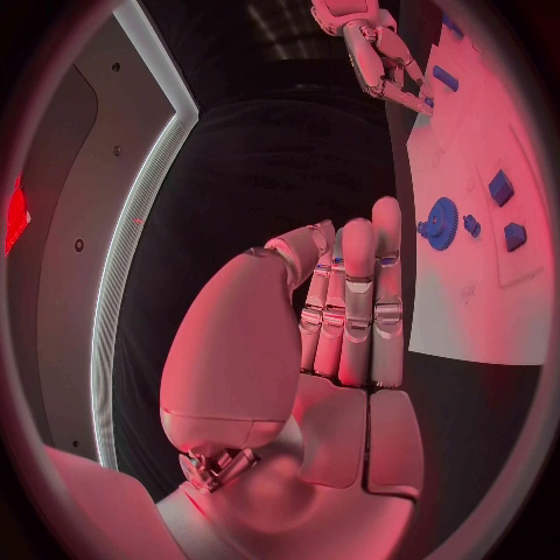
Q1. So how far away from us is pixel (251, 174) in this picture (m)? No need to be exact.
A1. I'd estimate 0.79 meters.

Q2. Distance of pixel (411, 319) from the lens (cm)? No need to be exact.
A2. It's about 22 centimeters away.

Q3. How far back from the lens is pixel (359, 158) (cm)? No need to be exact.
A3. About 63 centimeters from the camera.

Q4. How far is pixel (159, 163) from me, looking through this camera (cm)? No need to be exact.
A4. Estimated at 105 centimeters.

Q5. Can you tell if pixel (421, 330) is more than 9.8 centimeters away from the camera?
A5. Yes.

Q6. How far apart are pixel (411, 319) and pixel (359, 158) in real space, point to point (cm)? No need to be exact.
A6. Around 68 centimeters.

